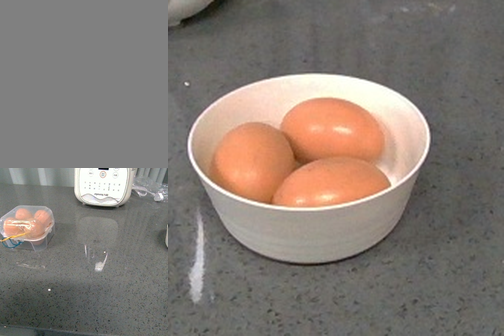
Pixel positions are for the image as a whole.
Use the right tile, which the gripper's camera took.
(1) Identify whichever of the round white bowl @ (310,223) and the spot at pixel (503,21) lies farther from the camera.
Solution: spot at pixel (503,21)
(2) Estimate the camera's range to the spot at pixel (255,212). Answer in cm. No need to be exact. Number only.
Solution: 27
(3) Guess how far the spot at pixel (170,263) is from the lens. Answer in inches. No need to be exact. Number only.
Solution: 12
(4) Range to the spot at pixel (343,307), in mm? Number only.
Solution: 276
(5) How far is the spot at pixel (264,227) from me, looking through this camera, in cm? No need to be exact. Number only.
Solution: 27
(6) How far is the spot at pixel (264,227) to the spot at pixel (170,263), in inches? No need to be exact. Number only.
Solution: 2
